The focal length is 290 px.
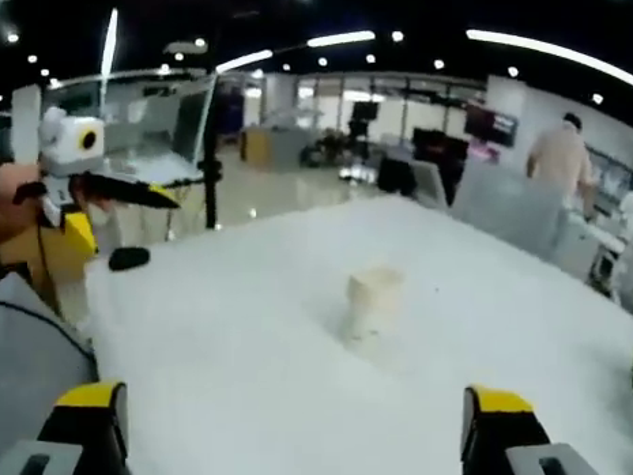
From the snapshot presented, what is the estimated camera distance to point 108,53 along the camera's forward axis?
3.561 metres

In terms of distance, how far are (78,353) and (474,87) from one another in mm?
6068

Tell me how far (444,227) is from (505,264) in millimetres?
278

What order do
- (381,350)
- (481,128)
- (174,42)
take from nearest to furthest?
(381,350) → (481,128) → (174,42)

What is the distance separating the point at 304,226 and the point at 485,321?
0.524 metres

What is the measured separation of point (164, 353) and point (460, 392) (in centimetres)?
41.0

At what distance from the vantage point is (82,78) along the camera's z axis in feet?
12.109

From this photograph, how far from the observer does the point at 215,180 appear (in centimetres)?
80.7

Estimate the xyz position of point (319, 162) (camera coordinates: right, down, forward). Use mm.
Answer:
(68, -1466, 5536)

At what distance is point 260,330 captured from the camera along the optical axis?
403 mm

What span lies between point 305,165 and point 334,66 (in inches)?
89.16

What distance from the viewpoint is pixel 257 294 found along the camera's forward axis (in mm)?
485

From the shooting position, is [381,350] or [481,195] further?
[481,195]

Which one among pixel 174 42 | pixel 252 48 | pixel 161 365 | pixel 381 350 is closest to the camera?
pixel 161 365

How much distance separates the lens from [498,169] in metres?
0.965

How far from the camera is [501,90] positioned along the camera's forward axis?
3728 mm

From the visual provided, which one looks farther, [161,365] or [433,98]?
[433,98]

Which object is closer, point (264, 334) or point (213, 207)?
point (264, 334)

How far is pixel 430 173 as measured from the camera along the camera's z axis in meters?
1.985

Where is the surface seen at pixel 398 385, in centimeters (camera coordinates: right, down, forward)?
(11.0, 18.9, 33.0)

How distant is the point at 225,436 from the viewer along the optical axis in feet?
0.778

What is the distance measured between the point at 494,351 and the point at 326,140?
5.447 meters

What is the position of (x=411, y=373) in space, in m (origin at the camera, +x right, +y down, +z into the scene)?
(0.134, 0.183, 0.350)
